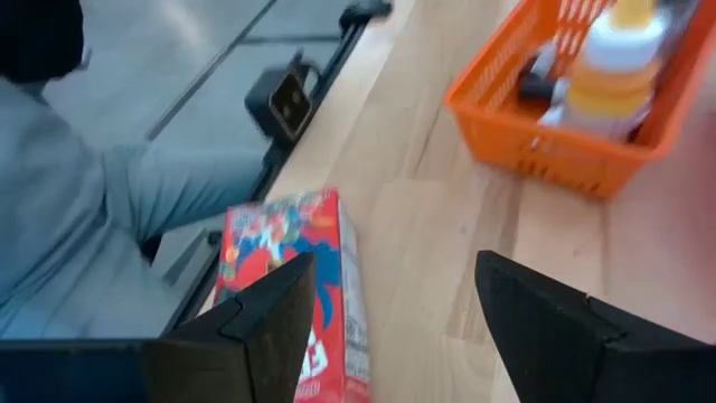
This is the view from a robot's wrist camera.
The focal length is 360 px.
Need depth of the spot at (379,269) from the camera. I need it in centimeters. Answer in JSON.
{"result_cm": 22.9}
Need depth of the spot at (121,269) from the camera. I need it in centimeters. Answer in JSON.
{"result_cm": 60.5}
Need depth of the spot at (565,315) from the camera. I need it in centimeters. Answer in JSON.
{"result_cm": 6.6}
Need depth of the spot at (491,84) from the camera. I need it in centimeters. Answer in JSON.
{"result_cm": 25.3}
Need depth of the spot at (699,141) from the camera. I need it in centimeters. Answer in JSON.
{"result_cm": 22.0}
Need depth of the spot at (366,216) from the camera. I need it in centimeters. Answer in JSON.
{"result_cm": 25.5}
